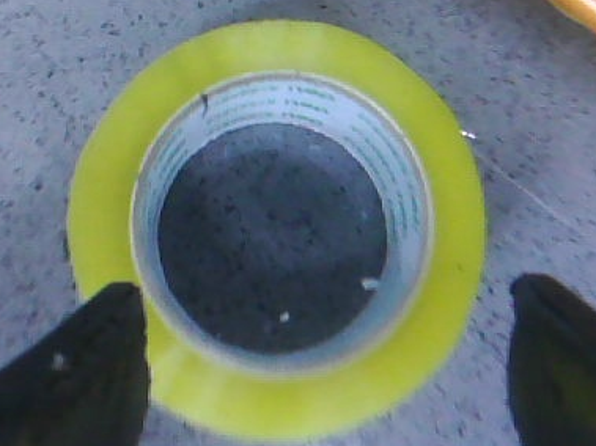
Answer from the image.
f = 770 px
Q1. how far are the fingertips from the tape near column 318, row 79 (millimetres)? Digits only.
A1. 115

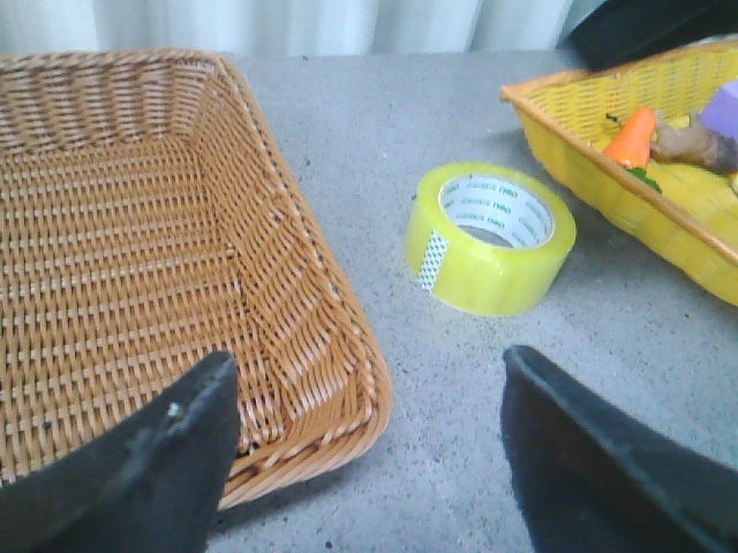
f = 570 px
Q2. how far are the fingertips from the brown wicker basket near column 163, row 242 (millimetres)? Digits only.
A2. 277

